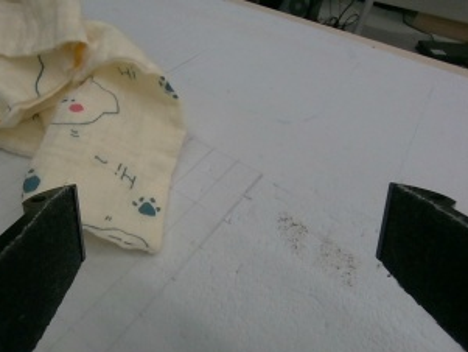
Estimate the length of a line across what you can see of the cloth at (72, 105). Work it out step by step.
True size ≈ 9.8 cm
Opposite edges: (31, 156), (128, 38)
Apparent size = √((128 - 31)² + (156 - 38)²) = 153 px
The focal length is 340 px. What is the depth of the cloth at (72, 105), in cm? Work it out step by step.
Distance from the camera = focal length · true size / apparent size = 340 · 9.8 / 153 = 21.8 cm
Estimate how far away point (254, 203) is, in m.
0.208
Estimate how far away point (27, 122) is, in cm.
22.2
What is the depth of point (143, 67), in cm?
20.2
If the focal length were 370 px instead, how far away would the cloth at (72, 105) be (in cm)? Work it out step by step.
Distance from the camera = focal length · true size / apparent size = 370 · 9.8 / 153 = 23.7 cm
